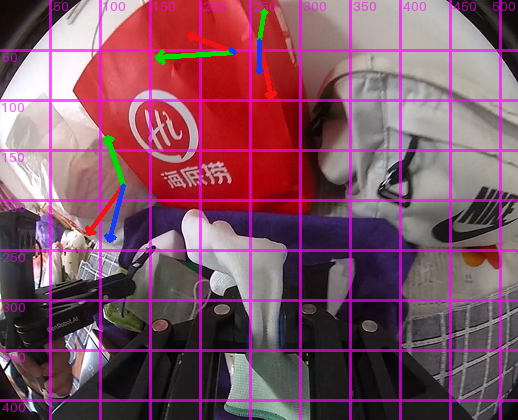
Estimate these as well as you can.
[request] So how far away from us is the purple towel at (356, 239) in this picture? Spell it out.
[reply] One hundred seventy-five millimetres.
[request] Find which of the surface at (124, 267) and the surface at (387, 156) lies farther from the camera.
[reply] The surface at (124, 267).
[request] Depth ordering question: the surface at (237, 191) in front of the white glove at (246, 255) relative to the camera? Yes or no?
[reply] No.
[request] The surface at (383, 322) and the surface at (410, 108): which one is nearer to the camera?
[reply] The surface at (410, 108).
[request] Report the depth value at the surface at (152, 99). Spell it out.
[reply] One hundred thirty millimetres.
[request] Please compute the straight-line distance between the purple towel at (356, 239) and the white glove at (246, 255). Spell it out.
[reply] One hundred nineteen millimetres.
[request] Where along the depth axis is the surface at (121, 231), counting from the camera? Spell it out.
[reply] Two hundred seventy-six millimetres.
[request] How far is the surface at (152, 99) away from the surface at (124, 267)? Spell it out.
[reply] Two hundred twenty-six millimetres.
